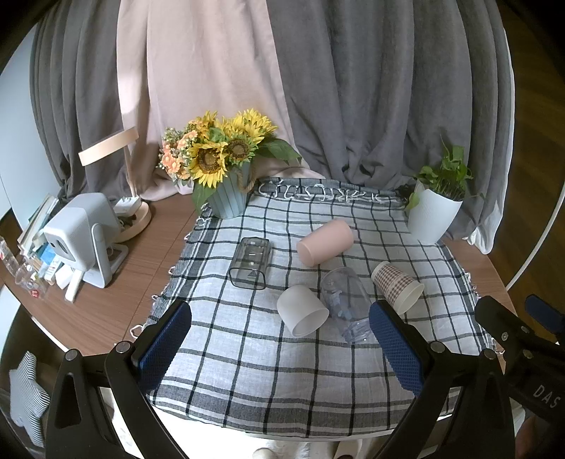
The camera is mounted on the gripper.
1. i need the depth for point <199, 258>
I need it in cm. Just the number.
45.8
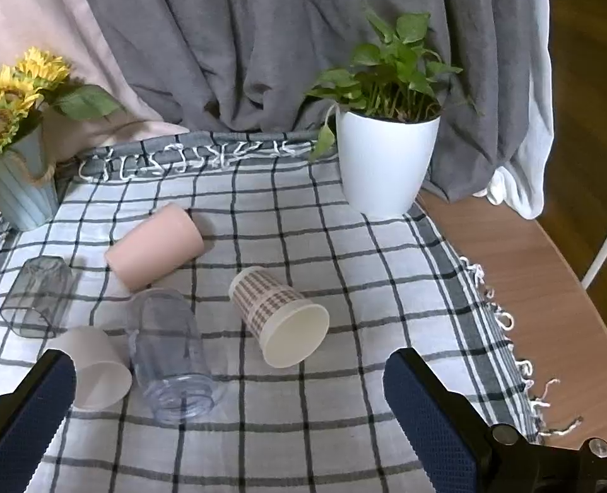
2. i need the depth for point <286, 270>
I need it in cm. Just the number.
47.1
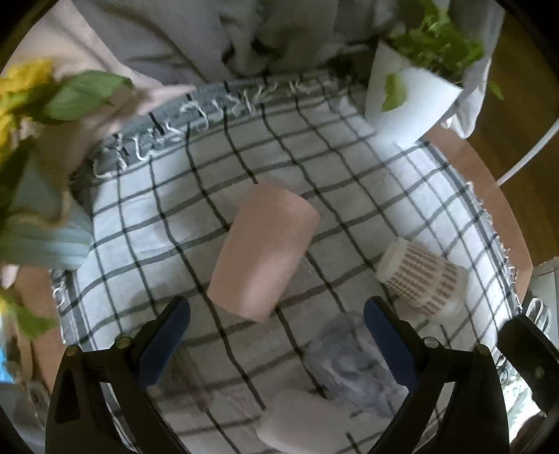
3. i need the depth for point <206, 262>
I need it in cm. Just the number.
22.3
